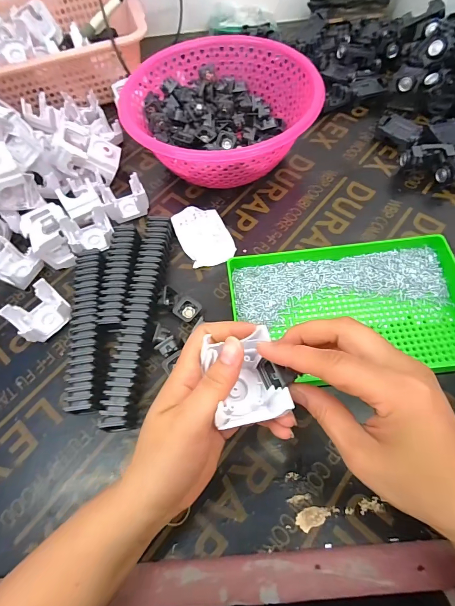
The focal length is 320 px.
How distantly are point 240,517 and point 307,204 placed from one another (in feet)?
1.23

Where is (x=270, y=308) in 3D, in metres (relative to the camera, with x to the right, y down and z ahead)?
(0.047, 0.006, 0.357)

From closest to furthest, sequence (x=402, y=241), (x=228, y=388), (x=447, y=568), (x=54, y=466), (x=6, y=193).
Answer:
(x=228, y=388), (x=447, y=568), (x=54, y=466), (x=402, y=241), (x=6, y=193)

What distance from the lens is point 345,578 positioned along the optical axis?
25.5 centimetres

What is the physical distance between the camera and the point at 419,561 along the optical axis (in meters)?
0.26

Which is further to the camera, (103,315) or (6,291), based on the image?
(6,291)

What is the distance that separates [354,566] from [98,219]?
1.480 feet

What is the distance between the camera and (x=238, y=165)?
0.39 meters

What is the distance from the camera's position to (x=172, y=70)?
0.47 m

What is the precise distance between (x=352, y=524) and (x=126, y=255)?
0.36 metres

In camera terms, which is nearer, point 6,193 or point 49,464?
point 49,464

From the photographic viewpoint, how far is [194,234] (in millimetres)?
418

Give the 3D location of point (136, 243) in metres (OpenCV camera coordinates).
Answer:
(-0.112, -0.073, 0.395)

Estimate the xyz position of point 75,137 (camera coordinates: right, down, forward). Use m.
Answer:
(-0.218, -0.238, 0.463)

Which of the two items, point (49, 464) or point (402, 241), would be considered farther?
point (402, 241)

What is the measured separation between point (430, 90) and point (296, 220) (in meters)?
0.28

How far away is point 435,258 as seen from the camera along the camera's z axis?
1.193 ft

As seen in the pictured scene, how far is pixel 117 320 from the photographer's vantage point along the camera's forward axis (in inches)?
13.78

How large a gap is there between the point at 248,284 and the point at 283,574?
0.860ft

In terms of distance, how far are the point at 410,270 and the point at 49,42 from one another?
596 mm

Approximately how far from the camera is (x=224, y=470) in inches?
11.87

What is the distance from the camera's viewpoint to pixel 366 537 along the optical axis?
0.894ft

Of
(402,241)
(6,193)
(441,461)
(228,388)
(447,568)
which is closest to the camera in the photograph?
(441,461)
